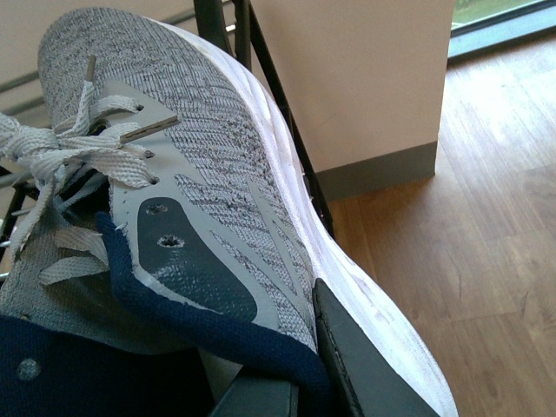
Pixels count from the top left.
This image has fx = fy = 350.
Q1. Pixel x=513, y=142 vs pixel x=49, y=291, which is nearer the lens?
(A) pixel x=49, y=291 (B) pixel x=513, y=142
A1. (A)

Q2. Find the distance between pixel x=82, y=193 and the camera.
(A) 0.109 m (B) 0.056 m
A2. (A)

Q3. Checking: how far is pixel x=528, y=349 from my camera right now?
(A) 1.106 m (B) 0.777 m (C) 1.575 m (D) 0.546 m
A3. (D)

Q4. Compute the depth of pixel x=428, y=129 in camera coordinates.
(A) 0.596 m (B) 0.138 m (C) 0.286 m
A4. (A)

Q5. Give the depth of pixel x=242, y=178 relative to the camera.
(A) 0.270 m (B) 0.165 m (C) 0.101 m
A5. (C)

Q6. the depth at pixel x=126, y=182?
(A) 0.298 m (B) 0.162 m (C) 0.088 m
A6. (C)

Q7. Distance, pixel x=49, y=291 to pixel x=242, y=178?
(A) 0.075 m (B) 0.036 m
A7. (A)

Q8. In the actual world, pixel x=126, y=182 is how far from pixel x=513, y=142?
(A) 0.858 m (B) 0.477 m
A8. (A)

